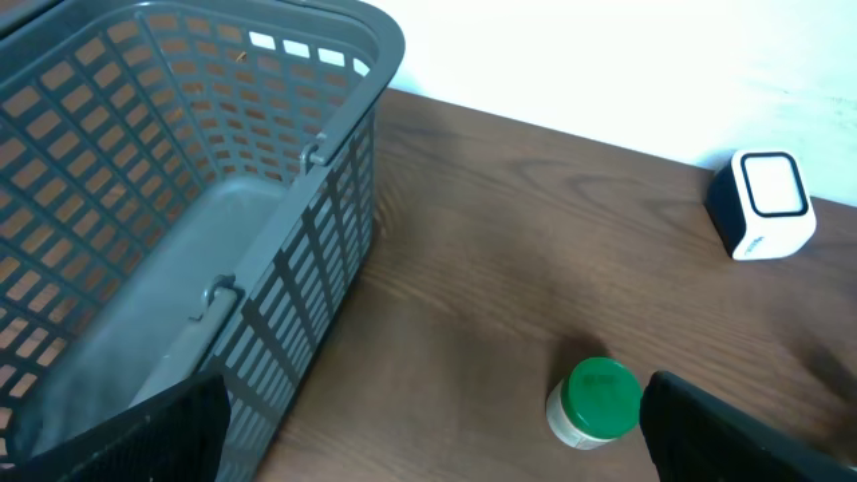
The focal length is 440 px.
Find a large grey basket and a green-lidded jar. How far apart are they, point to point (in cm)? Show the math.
Large grey basket: pixel (189, 105), depth ≈ 46.3 cm
Green-lidded jar: pixel (593, 400), depth ≈ 37.3 cm
Difference across the image ≈ 49.0 cm
Depth difference = 46.3 − 37.3 = 9.0 cm
Total distance = √(difference across the image² + depth difference²) = √(49.0² + 9.0²) = 49.8 cm
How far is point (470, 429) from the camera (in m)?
0.437
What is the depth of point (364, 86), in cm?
29.1
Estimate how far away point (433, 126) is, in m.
0.675
